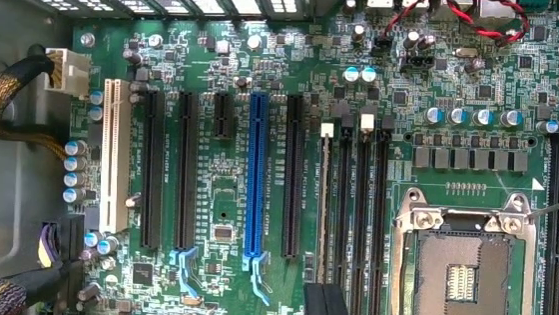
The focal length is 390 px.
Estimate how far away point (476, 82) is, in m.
0.216
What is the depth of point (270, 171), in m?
0.226
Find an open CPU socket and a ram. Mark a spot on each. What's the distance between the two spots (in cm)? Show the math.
Open CPU socket: pixel (464, 279), depth ≈ 21.7 cm
Ram: pixel (324, 194), depth ≈ 21.4 cm
Offset across the image ≈ 9.2 cm
Depth offset = 21.7 - 21.4 = 0.3 cm
Straight-line distance = sqrt(offset across the image^2 + depth offset^2) = sqrt(9.2^2 + 0.3^2) = 9.2 cm
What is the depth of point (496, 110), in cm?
21.5
